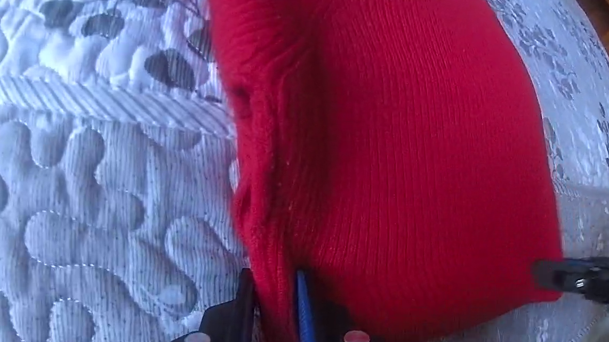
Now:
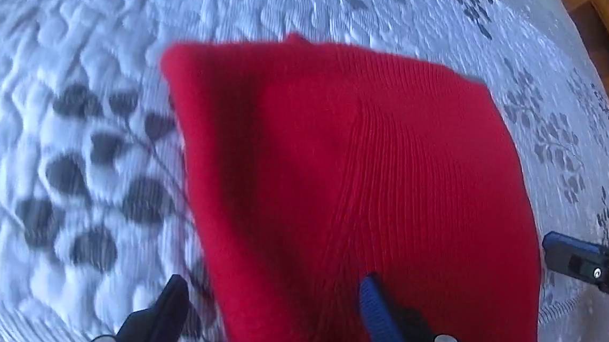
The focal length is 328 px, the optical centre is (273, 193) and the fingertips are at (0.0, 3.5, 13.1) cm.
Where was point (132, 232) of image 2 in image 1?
[139, 12]
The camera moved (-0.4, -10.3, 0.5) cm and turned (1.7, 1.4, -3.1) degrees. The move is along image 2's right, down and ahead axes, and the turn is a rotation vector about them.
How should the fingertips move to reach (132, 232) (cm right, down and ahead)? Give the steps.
Match in image 1: (139, 12)
Lens distortion: too large to triangulate
Depth by eye ≈ 12.8 cm
Right of the camera ≈ -5.9 cm
Down from the camera ≈ 1.6 cm
From the fingertips = (right, down, depth) - fingertips = (-5.9, 1.6, 12.8) - (0.0, 3.5, 13.1) = (-5.9, -1.9, -0.3) cm
Would closing now pinch that exact spot? no
